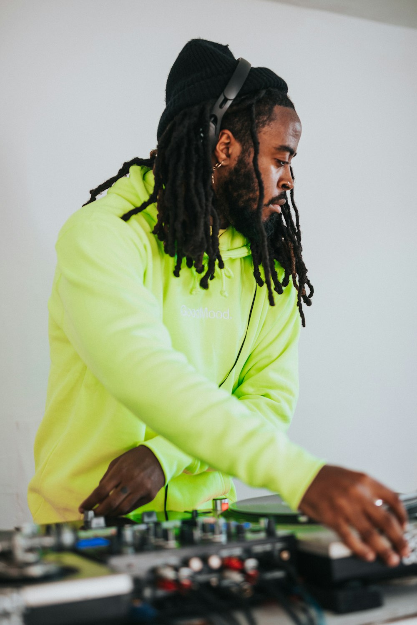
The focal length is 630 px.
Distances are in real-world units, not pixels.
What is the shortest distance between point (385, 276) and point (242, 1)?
1068mm

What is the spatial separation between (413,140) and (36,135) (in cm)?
139

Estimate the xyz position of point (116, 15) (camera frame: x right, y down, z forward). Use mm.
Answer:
(-282, -906, 1916)

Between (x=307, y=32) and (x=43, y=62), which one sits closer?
(x=43, y=62)

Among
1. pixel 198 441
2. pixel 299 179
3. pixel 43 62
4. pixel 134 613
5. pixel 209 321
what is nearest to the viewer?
pixel 134 613

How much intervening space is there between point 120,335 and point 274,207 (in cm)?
58

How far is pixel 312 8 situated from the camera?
7.31 feet

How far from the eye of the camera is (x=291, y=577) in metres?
0.69

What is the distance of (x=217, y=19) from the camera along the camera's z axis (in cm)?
207

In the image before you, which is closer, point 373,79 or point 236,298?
point 236,298

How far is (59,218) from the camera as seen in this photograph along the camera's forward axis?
178cm

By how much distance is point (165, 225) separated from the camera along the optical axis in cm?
121

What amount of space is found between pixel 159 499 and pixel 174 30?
4.87 ft

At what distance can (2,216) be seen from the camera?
173 centimetres

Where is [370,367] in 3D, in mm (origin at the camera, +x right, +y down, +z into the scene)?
(573, 194, 2227)

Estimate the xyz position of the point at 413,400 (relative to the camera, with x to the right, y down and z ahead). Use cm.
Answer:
(75, 32, 230)

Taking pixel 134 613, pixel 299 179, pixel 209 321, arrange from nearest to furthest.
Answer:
pixel 134 613 < pixel 209 321 < pixel 299 179

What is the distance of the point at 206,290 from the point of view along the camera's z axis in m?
1.30

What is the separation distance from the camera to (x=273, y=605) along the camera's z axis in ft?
2.23

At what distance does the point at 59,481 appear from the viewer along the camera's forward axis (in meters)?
1.18

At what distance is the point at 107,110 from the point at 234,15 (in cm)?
59

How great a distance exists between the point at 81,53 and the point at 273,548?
1.61m

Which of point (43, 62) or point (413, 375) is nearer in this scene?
point (43, 62)
